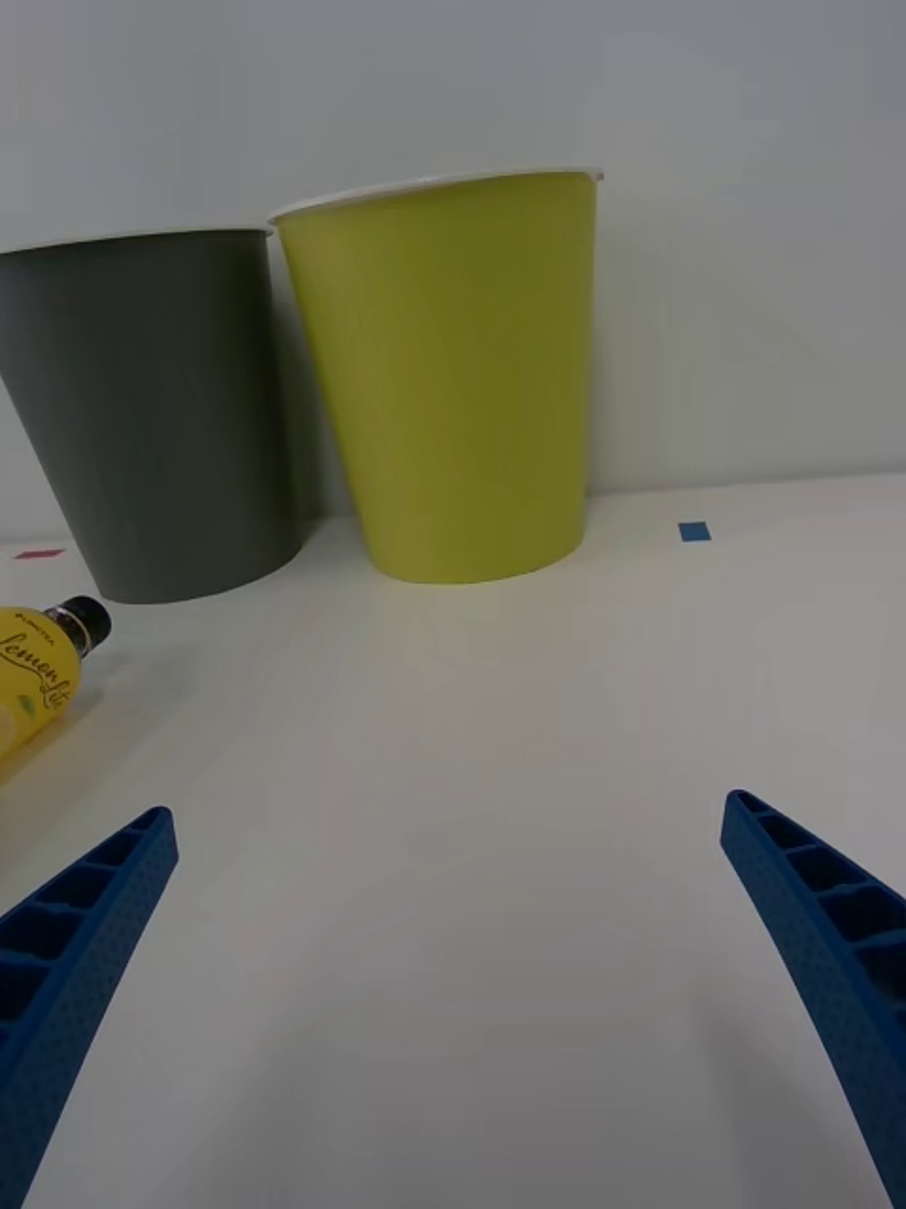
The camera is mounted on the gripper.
(1) Would you mind estimating how wide the light green bin seen at <461, 378> is? Answer in a sentence.
Solution: The light green bin seen at <461, 378> has a width of 17.3 cm.
(2) Estimate the real-world distance between the gray bin seen at <168, 407> and the yellow-labelled plastic bottle seen at <33, 684>. Answer in a sentence.
Solution: The distance separating the gray bin seen at <168, 407> and the yellow-labelled plastic bottle seen at <33, 684> is roughly 20.3 cm.
(3) How much distance separates the camera from the yellow-labelled plastic bottle seen at <33, 684>? Answer in a sentence.
Solution: The yellow-labelled plastic bottle seen at <33, 684> lies at roughly 34.5 cm from the camera.
